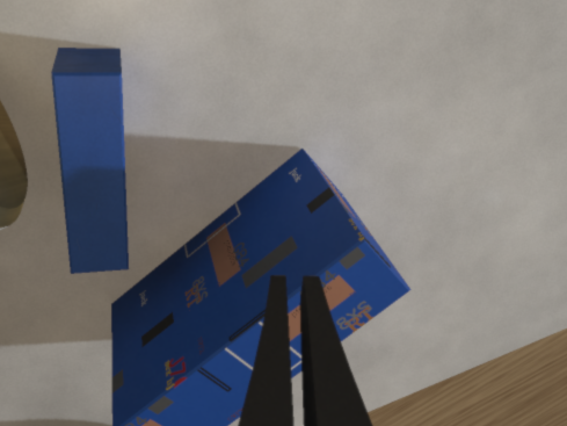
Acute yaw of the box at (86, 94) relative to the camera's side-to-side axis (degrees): 84°
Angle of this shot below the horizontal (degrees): 54°
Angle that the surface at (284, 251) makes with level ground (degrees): 90°
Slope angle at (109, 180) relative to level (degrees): 0°
